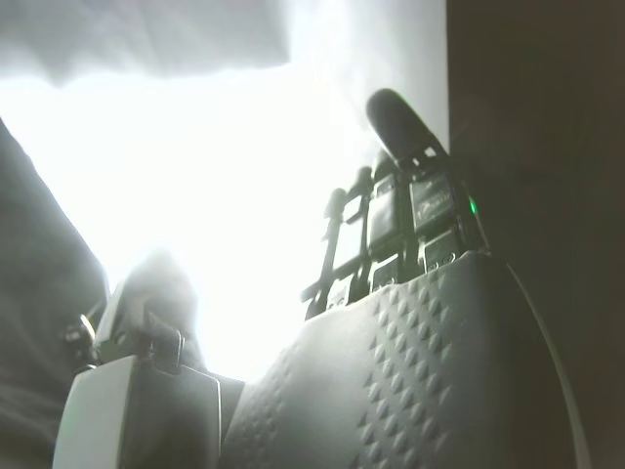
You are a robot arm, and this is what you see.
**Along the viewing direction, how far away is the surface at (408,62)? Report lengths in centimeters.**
The depth is 23.1 cm.

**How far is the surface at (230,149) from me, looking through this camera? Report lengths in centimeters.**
It's about 40.8 cm away.

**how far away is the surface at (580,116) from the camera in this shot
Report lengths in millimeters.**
About 218 mm from the camera.

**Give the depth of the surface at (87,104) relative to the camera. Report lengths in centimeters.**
42.7 cm, roughly.

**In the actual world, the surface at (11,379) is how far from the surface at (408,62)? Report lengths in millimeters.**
Somewhere around 1140 mm.

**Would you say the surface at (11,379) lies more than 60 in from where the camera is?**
No

